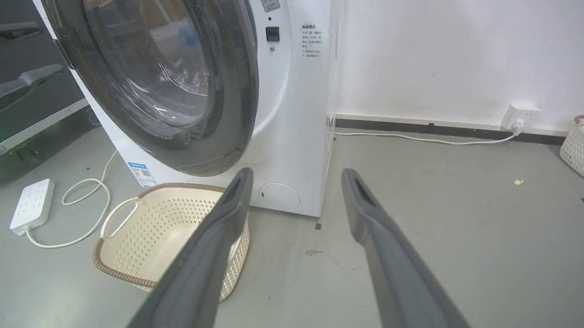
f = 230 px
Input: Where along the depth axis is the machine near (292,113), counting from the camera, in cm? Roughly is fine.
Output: Looks like 44 centimetres.
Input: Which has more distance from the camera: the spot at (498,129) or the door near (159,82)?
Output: Farther: the spot at (498,129)
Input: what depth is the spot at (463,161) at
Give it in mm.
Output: Around 812 millimetres.
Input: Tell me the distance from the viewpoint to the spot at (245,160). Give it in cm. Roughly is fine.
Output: Roughly 55 centimetres from the viewpoint.
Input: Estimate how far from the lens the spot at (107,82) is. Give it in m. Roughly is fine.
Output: Close to 0.47 metres.
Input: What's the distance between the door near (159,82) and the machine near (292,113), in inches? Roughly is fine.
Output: I'd say 13 inches.
